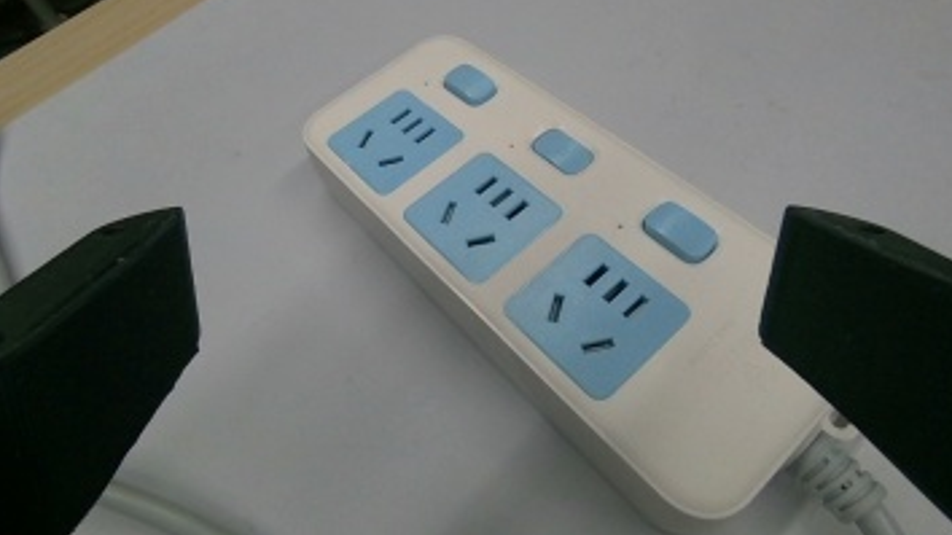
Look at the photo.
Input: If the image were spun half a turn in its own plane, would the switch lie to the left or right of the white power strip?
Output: left
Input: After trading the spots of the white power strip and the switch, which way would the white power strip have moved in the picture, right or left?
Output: right
